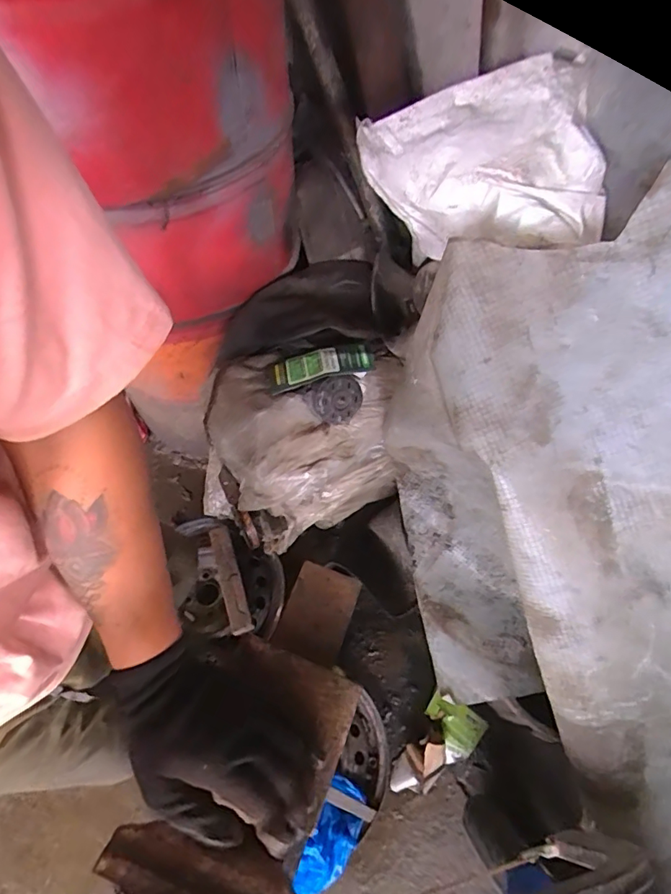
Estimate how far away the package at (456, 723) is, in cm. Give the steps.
Edges: (425, 710), (478, 743)
Real size ≈ 15.1 cm
Apparent size = sqrt((478 - 425)^2 + (743 - 710)^2) = 62 px
Focal length ≈ 490 px
Distance from the camera = focal length * real size / apparent size = 490 * 15.1 / 62 = 119.3 cm
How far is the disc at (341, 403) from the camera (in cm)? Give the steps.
Edges: (313, 400), (363, 400)
Real size ≈ 9.9 cm
Apparent size = 363 - 313 = 50 px
Distance from the camera = focal length * real size / apparent size = 490 * 9.9 / 50 = 97.0 cm
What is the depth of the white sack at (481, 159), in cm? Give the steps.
Edges: (379, 197), (596, 142)
Real size ≈ 34.1 cm
Apparent size = sqrt((596 - 379)^2 + (197 - 142)^2) = 224 px
Distance from the camera = focal length * real size / apparent size = 490 * 34.1 / 224 = 74.6 cm
